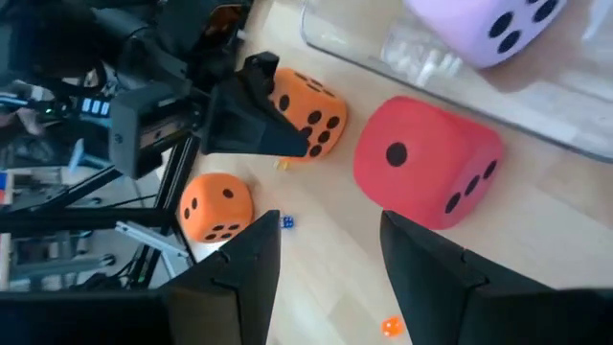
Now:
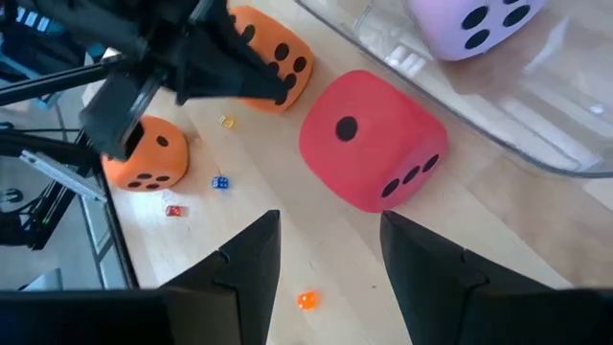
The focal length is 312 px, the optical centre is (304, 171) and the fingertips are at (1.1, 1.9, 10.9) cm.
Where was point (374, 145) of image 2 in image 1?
[426, 164]
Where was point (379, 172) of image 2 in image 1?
[438, 188]
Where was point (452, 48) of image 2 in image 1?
[485, 55]
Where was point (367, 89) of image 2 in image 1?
[408, 113]
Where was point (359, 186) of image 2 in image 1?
[420, 206]
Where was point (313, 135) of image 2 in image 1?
[366, 166]
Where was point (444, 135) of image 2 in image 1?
[497, 140]
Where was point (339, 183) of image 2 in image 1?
[400, 207]
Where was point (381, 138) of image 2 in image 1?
[432, 157]
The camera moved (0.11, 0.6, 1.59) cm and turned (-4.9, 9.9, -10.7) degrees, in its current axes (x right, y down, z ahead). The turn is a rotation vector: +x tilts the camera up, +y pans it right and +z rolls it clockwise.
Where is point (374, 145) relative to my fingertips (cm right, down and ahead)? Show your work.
Same point in image 1: (426, 164)
Lens distortion: small, but the point shifts too little to triangulate reliably
Estimated depth ≈ 19.5 cm
Right of the camera = (x - centre x) · depth / focal length = (374 - 304) · 19.5 / 312 = 4.4 cm
Down from the camera = (y - centre y) · depth / focal length = (145 - 171) · 19.5 / 312 = -1.6 cm
Offset = (right, down, depth) - fingertips = (4.4, -1.6, 19.5) - (1.1, 1.9, 10.9) = (3.3, -3.5, 8.6) cm
Would closing now pinch that exact spot? no
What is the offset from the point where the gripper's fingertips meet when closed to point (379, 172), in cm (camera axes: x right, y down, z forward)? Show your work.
Same point in image 1: (438, 188)
Lens distortion: small
Corrected for the turn = (438, 188) rotated by (4.9, -9.9, 10.7) degrees = (375, 179)
Shift in y = 179 - 172 = 7 px, too small to triangulate
Estimated depth ≈ 19.4 cm
Right of the camera = (x - centre x) · depth / focal length = (379 - 304) · 19.4 / 312 = 4.7 cm
Down from the camera = (y - centre y) · depth / focal length = (172 - 171) · 19.4 / 312 = 0.1 cm
Offset = (right, down, depth) - fingertips = (4.7, 0.1, 19.4) - (1.1, 1.9, 10.9) = (3.6, -1.8, 8.5) cm
Would closing now pinch that exact spot? no
